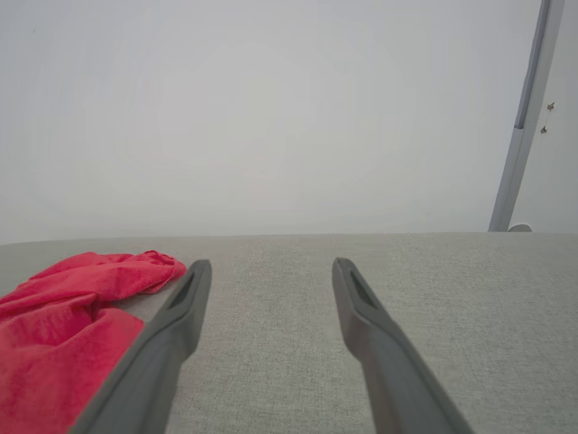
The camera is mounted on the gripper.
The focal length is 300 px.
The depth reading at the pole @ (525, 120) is 539 mm.
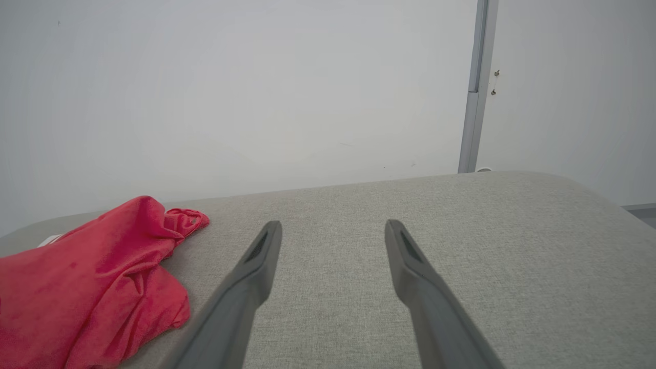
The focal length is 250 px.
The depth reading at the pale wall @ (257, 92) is 511 mm.
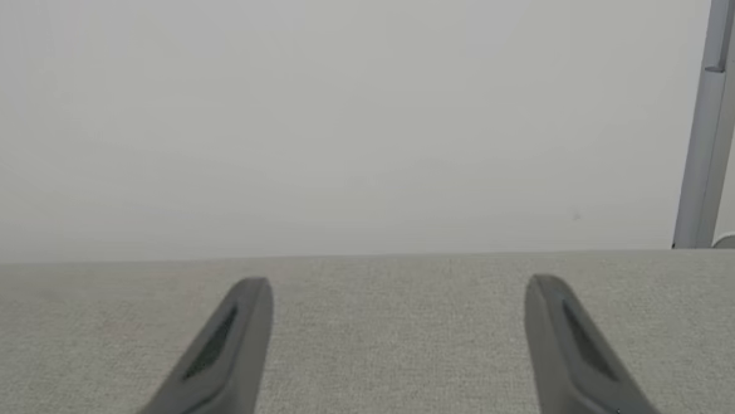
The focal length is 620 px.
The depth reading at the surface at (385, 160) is 624 mm.
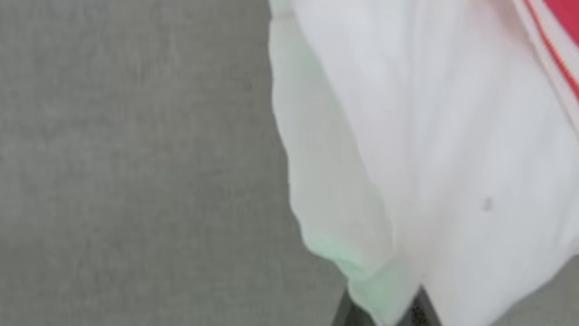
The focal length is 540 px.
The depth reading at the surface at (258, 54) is 198 mm.
